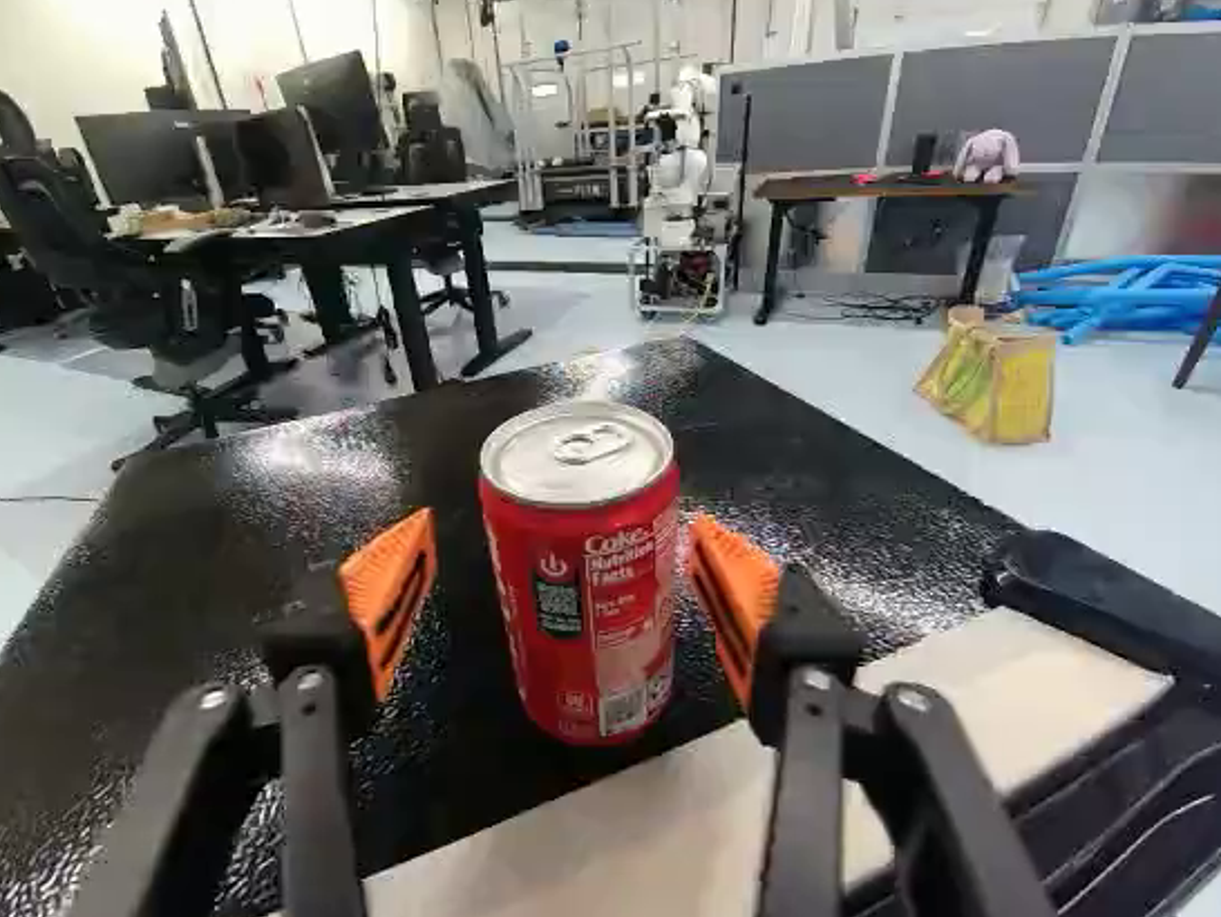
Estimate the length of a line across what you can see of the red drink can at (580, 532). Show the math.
Real size ≈ 11.3 cm
Edges: (574, 399), (592, 745)
Size in the image = √((592 - 574)² + (745 - 399)²) = 346 px
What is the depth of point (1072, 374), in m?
2.05
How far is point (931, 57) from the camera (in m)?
2.48
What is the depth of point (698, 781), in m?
0.17
